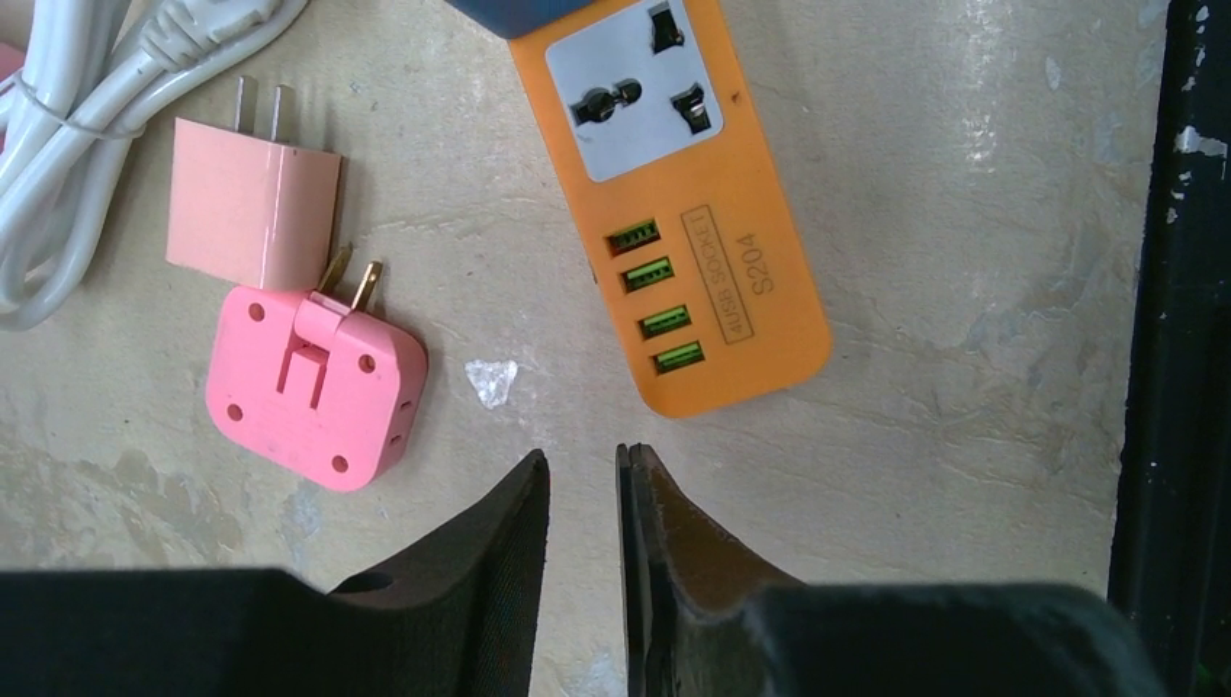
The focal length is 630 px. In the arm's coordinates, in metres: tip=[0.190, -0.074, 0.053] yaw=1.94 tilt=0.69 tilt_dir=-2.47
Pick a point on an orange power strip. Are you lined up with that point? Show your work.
Orange power strip: pixel (683, 218)
Spot straight below the gripper: (633, 406)
Gap right in the picture: about 0.018 m
Gap up in the picture: about 0.056 m
Picture right, in the arm's axes = (cos(yaw), sin(yaw)) = (cos(1.94), sin(1.94)) = (-0.361, 0.933)
Picture up, in the arm's axes = (-sin(yaw), cos(yaw)) = (-0.933, -0.361)
Move = gap right * picture right + gap up * picture up = 0.018 * (-0.361, 0.933) + 0.056 * (-0.933, -0.361) = (-0.059, -0.003) m
New position = tip + move = (0.190, -0.074) + (-0.059, -0.003) = (0.131, -0.077) m
Length of the move = sqrt((-0.059)^2 + (-0.003)^2) = 0.059 m
Lined up (within 0.02 m)? 0.059 >= 0.02, so no
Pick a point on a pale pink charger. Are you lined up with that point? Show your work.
Pale pink charger: pixel (254, 204)
Spot straight below the gripper: (633, 406)
Gap right in the picture: about -0.102 m
Gap up in the picture: about 0.060 m
Picture right, in the arm's axes = (cos(yaw), sin(yaw)) = (cos(1.94), sin(1.94)) = (-0.361, 0.933)
Picture up, in the arm's axes = (-sin(yaw), cos(yaw)) = (-0.933, -0.361)
Move = gap right * picture right + gap up * picture up = -0.102 * (-0.361, 0.933) + 0.060 * (-0.933, -0.361) = (-0.019, -0.117) m
New position = tip + move = (0.190, -0.074) + (-0.019, -0.117) = (0.171, -0.191) m
Length of the move = sqrt((-0.019)^2 + (-0.117)^2) = 0.119 m
Lined up (within 0.02 m)? 0.119 >= 0.02, so no
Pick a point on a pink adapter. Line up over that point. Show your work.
Pink adapter: pixel (317, 381)
Spot straight below the gripper: (633, 406)
Gap right in the picture: about -0.096 m
Gap up in the picture: about 0.006 m
Picture right, in the arm's axes = (cos(yaw), sin(yaw)) = (cos(1.94), sin(1.94)) = (-0.361, 0.933)
Picture up, in the arm's axes = (-sin(yaw), cos(yaw)) = (-0.933, -0.361)
Move = gap right * picture right + gap up * picture up = -0.096 * (-0.361, 0.933) + 0.006 * (-0.933, -0.361) = (0.029, -0.092) m
New position = tip + move = (0.190, -0.074) + (0.029, -0.092) = (0.219, -0.166) m
Length of the move = sqrt(0.029^2 + (-0.092)^2) = 0.096 m
Lined up before the move (within 0.02 m)? 0.096 >= 0.02, so no
